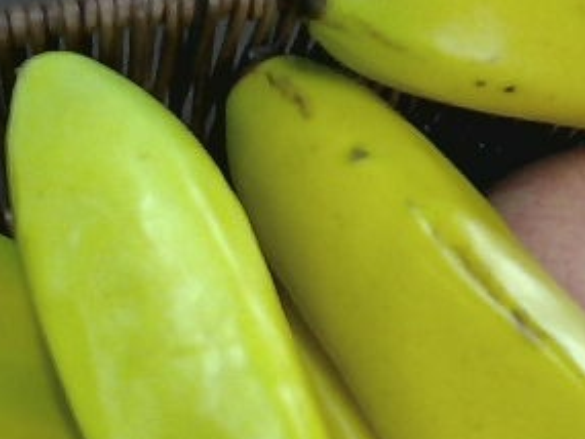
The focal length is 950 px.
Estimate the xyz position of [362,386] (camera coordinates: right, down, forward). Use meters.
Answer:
(0.012, 0.030, 0.168)

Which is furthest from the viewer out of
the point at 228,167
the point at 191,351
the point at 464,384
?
the point at 228,167

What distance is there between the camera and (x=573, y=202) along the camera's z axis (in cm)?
19.1

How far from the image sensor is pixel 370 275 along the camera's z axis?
163mm

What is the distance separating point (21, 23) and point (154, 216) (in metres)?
0.054

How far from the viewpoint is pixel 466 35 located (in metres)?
0.168

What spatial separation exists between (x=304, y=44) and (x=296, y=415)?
3.53 inches

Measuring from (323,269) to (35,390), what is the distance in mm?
55

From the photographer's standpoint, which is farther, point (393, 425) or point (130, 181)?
point (393, 425)

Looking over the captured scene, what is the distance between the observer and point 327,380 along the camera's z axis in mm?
174

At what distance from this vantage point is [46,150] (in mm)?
140

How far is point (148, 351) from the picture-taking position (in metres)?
0.129

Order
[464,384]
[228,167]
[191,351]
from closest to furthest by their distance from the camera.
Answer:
[191,351] < [464,384] < [228,167]

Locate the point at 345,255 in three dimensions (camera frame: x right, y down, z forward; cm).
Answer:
(0.9, 0.6, 16.5)

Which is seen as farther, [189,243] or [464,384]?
[464,384]

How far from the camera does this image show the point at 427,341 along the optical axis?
0.525 feet

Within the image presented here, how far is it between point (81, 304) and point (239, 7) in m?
0.076

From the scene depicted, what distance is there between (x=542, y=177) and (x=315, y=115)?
0.181 ft

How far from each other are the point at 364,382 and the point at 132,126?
6.2cm

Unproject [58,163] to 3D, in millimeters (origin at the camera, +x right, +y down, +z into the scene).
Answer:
(-34, -8, 138)

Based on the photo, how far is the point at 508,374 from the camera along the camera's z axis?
0.156 meters

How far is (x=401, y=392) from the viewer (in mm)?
163
